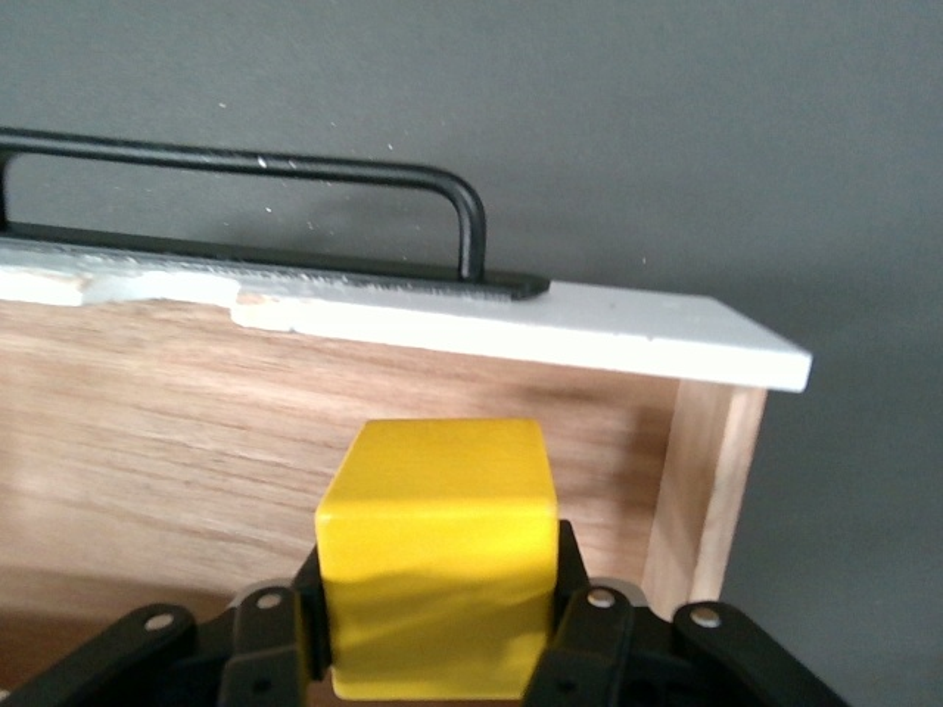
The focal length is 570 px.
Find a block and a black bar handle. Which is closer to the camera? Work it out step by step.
Block: at (436, 514), depth ≈ 11.4 cm
Black bar handle: at (280, 165), depth ≈ 15.9 cm
Compare the depths: 11.4 < 15.9
Closer to the camera: block
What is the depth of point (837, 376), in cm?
32.1
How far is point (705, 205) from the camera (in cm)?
30.0
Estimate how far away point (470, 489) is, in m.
0.120
